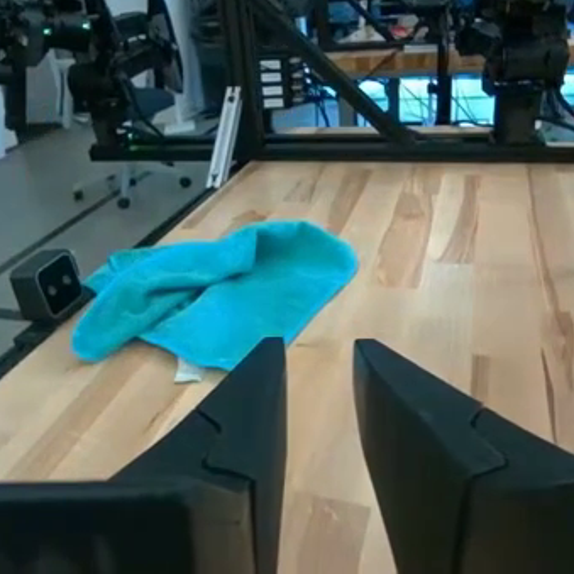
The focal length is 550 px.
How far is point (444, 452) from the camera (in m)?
0.07
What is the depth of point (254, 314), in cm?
42.8
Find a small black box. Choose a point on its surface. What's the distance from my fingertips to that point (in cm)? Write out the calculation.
Where the fingertips would meet: at (334, 359), depth ≈ 10.9 cm
Small black box: at (44, 281), depth ≈ 43.0 cm
Forward = object depth - fingertip depth = 43.0 - 10.9 = 32.1 cm
Right of the fingertips ≈ -19.5 cm
Down from the fingertips ≈ -0.6 cm
Total distance = √(forward² + right² + down²) = √(32.1² + (-19.5)² + (-0.6)²) = 37.6 cm
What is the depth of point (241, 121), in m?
0.79
